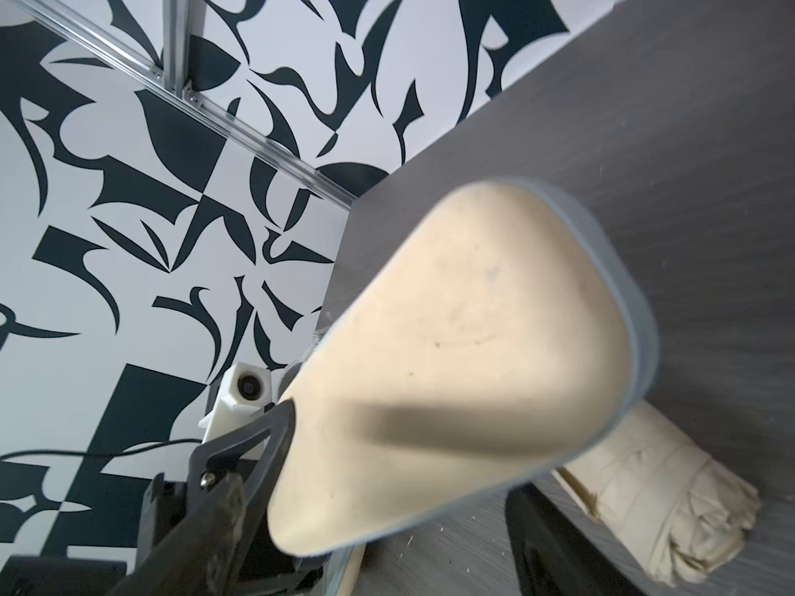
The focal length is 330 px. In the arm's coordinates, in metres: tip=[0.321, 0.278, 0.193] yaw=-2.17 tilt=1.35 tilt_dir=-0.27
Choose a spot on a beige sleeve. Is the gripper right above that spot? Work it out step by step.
Beige sleeve: at (676, 507)
Where the gripper would land: (628, 539)
Gap right in the image ≈ 0.025 m
Gap up in the image ≈ 0.007 m
Image right, in the arm's axes = (cos(yaw), sin(yaw)) = (cos(-2.17), sin(-2.17)) = (-0.564, -0.826)
Image up, in the arm's axes = (-sin(yaw), cos(yaw)) = (0.826, -0.564)
Move = gap right × image right + gap up × image up = 0.025 × (-0.564, -0.826) + 0.007 × (0.826, -0.564) = (-0.008, -0.025) m
Target = tip + move = (0.321, 0.278) + (-0.008, -0.025) = (0.313, 0.253) m
Distance to move = √((-0.008)² + (-0.025)²) = 0.026 m
Lined up (within 0.02 m)? 0.026 ≥ 0.02, so no
